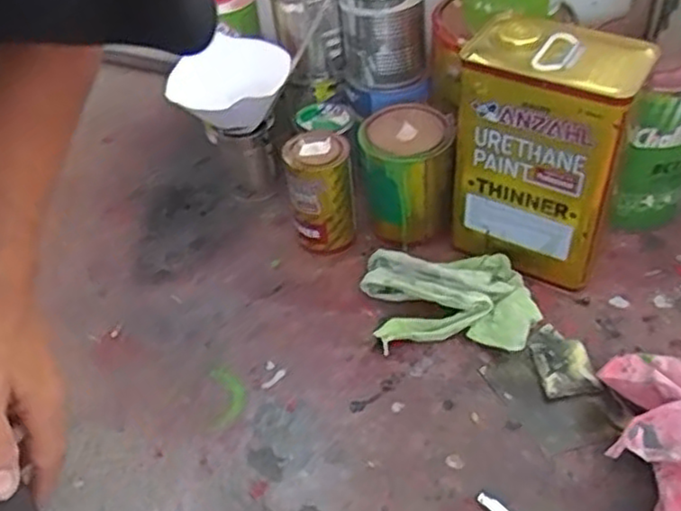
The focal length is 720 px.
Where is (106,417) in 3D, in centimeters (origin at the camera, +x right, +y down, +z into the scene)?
(-23.2, 16.2, 72.1)

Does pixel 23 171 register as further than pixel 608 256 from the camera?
No

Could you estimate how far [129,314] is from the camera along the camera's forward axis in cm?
82.4

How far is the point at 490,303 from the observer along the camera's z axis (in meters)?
0.746

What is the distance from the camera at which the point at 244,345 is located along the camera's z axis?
0.774m

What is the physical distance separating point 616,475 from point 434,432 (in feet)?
0.557

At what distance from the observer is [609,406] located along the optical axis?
679 millimetres

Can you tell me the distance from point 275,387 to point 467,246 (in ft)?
0.905

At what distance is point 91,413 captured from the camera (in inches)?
28.58

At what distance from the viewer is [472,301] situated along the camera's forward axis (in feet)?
2.445

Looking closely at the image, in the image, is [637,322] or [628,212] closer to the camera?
[637,322]

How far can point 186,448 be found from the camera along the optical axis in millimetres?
690

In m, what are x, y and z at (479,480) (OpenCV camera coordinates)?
(0.125, 0.202, 0.634)

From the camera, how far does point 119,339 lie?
80.0 cm

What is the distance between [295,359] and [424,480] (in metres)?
0.193

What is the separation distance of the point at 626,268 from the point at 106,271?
2.028 feet

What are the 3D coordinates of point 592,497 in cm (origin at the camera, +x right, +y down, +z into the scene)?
(22.3, 21.4, 62.1)

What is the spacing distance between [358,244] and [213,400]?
0.266 meters

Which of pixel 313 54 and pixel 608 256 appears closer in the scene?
pixel 608 256

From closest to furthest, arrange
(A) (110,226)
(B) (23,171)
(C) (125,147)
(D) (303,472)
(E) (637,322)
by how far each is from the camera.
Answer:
1. (B) (23,171)
2. (D) (303,472)
3. (E) (637,322)
4. (A) (110,226)
5. (C) (125,147)

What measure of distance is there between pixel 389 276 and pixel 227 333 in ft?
0.619

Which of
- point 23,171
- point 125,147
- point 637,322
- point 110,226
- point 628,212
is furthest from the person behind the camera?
point 125,147

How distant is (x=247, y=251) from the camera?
2.939ft
